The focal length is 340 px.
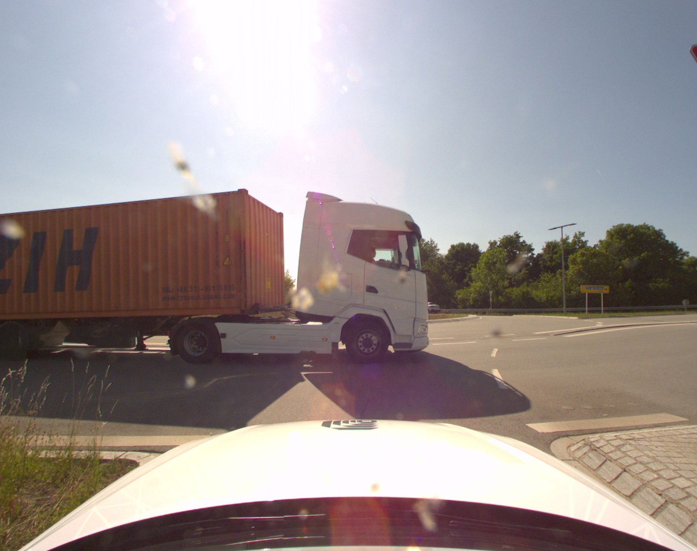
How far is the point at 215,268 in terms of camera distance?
26.2 feet

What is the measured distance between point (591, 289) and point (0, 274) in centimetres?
3718

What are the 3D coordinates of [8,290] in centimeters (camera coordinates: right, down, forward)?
(-929, 40, 916)

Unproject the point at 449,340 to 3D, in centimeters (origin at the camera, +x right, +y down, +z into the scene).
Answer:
(335, 216, 1125)

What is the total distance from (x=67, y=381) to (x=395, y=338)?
6574 mm

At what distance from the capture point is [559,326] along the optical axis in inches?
647

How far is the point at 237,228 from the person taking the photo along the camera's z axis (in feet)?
27.2

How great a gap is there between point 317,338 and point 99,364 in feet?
18.1

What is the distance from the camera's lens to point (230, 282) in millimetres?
7884

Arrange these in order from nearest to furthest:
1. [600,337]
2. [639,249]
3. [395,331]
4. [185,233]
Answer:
[395,331] → [185,233] → [600,337] → [639,249]

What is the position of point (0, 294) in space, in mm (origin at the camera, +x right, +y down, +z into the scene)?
(-9569, 528, 9208)

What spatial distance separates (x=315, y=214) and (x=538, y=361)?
5958 mm

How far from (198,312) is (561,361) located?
840 cm

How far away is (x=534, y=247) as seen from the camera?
6099 cm

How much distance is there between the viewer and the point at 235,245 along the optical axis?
323 inches

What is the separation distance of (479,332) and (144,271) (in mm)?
12026

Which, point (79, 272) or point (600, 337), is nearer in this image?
point (79, 272)

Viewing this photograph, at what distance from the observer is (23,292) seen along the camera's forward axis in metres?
9.06

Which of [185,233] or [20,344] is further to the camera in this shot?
[20,344]

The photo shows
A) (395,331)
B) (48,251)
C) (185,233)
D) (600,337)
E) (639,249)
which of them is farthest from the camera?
(639,249)

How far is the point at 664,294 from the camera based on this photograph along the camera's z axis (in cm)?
4574

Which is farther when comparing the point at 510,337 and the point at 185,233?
the point at 510,337

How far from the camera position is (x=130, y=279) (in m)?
8.42
